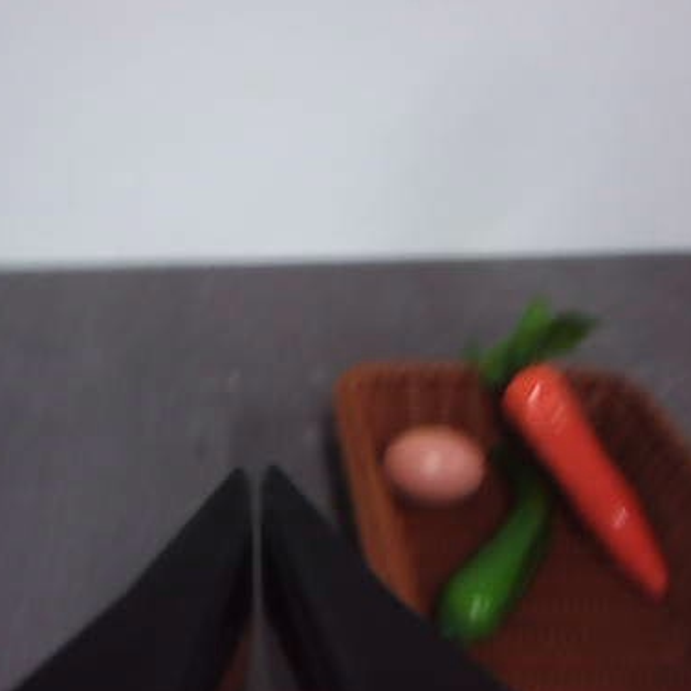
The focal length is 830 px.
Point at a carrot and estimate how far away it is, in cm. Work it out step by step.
Pixel: (543, 407)
Edge pixels: (569, 499), (614, 467)
Size in pixels = sqrt((614 - 569)^2 + (499 - 467)^2) = 55 px
Physical size ≈ 3.2 cm
Depth = focal length * physical size / size in pixels = 830 * 3.2 / 55 = 48.3 cm
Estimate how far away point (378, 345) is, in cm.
68.6
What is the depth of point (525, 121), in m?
0.79
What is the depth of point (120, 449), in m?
0.56
